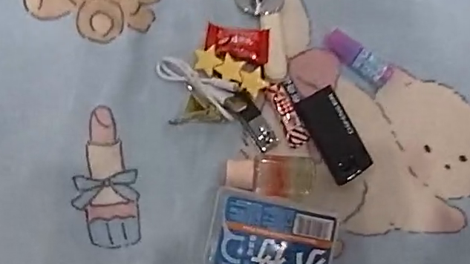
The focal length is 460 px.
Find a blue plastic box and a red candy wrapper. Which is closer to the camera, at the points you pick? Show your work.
Blue plastic box: at (272, 248), depth ≈ 28.4 cm
Red candy wrapper: at (238, 44), depth ≈ 32.7 cm
Comparison: 28.4 < 32.7
Closer to the camera: blue plastic box
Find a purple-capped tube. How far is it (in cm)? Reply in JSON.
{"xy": [358, 58], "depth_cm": 33.0}
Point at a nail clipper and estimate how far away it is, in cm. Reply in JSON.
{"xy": [255, 120], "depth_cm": 32.1}
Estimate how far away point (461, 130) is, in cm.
33.8
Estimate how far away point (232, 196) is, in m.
0.292
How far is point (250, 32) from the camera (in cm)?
33.2
